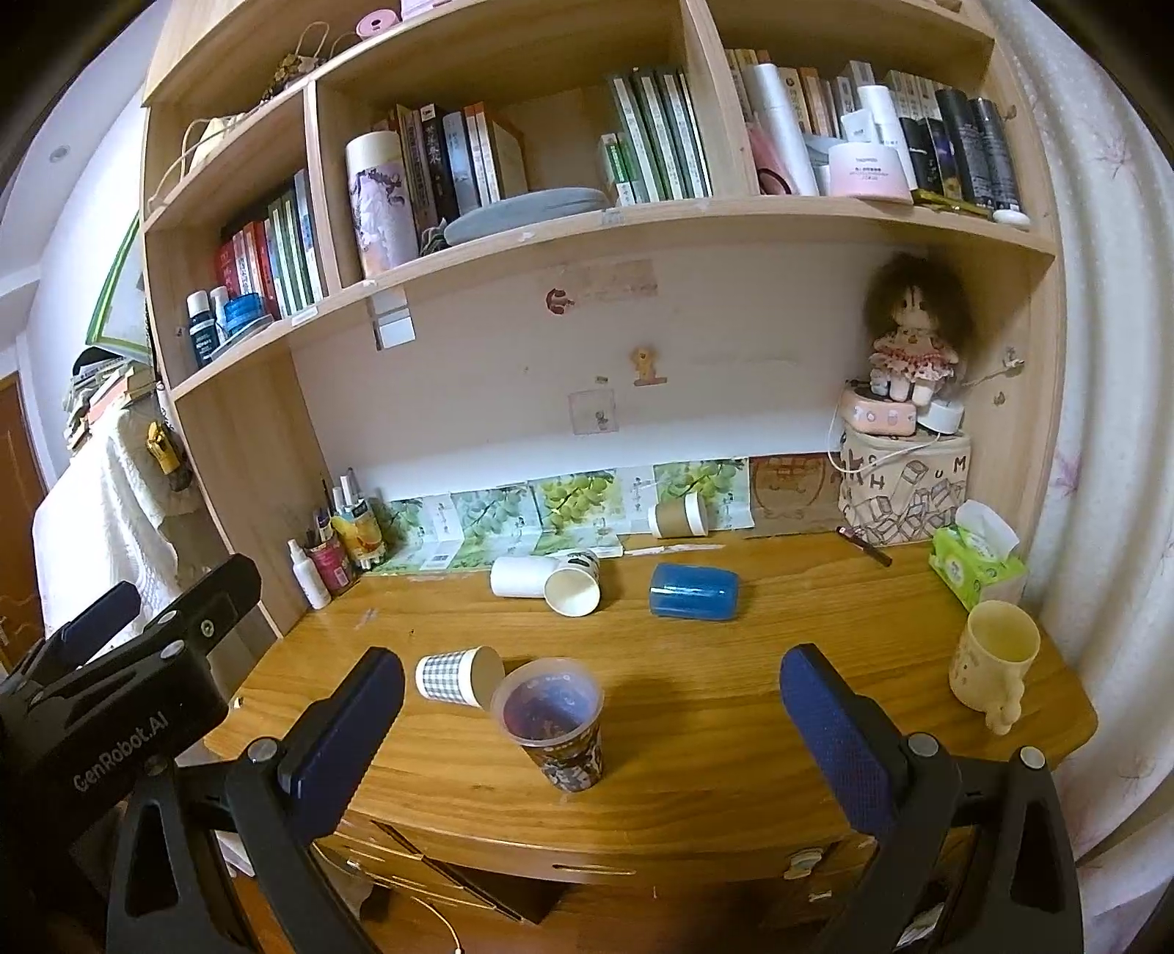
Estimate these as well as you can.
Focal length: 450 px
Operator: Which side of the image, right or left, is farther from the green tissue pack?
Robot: left
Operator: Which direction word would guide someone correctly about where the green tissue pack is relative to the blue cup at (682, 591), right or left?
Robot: right
